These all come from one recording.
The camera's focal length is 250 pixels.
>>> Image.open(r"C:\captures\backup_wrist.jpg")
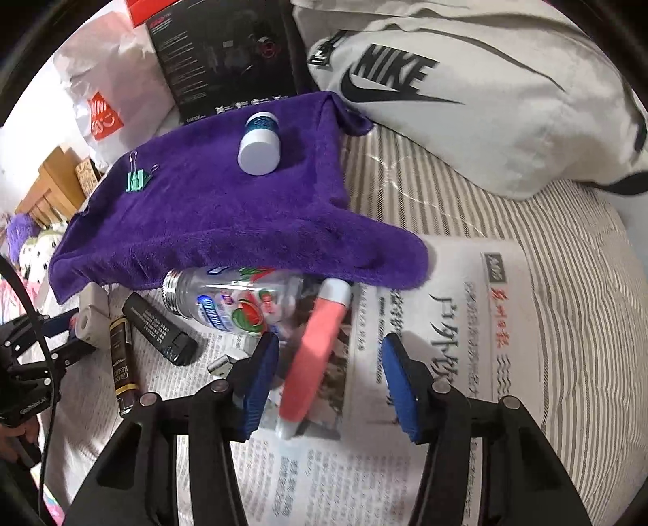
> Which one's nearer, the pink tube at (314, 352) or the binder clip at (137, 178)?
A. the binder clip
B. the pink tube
B.
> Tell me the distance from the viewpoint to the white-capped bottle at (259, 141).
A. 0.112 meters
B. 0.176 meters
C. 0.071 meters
B.
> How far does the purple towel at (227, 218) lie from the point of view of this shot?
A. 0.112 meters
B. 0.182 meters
B.
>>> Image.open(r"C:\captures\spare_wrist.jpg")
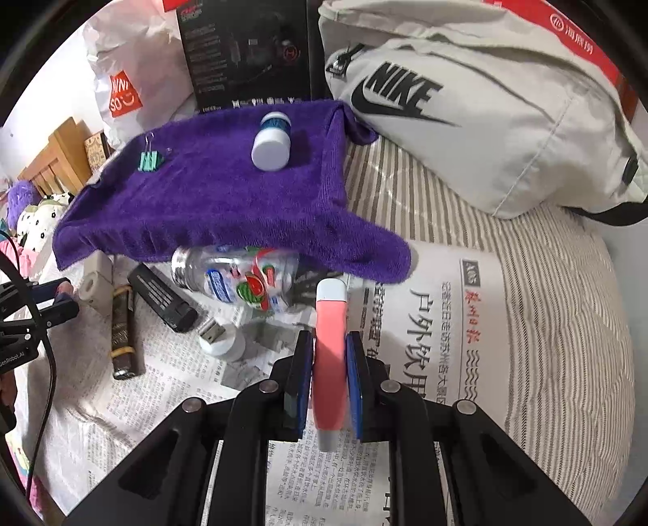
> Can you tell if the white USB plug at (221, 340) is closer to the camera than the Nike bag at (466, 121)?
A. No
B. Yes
B.
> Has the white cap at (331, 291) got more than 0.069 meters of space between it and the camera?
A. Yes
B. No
A.
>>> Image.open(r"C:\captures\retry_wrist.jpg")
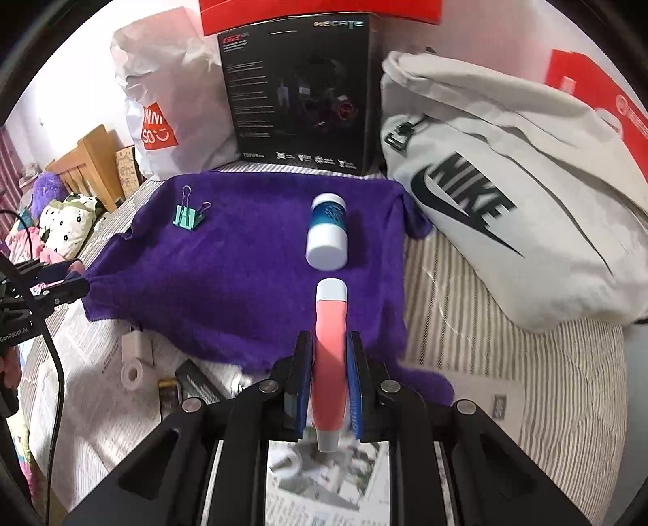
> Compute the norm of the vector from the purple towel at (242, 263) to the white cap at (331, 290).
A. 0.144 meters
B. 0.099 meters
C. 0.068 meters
A.
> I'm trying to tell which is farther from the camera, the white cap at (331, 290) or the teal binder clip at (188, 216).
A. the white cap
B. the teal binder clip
B.
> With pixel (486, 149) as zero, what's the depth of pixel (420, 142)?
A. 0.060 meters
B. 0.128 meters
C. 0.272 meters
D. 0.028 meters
A.
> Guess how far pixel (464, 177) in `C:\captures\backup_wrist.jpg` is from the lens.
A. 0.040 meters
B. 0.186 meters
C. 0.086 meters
B.
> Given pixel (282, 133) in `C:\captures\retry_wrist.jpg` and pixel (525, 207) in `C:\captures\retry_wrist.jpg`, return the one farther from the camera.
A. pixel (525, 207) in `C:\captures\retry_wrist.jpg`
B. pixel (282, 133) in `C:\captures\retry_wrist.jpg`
B.
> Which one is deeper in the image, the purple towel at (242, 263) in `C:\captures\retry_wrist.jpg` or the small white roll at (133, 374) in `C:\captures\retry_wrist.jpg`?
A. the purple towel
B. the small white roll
A.
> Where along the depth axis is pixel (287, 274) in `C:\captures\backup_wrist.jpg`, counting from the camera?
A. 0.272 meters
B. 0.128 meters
B.
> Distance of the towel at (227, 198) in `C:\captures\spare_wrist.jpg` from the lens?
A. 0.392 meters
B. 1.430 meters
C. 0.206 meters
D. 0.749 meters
C.
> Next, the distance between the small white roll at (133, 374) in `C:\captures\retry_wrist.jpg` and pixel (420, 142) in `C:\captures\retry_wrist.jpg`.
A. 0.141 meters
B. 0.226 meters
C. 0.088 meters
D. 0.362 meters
D.
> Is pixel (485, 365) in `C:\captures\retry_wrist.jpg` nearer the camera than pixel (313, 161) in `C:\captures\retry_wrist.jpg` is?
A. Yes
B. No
A.
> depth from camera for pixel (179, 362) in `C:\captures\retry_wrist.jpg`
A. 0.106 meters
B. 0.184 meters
B.
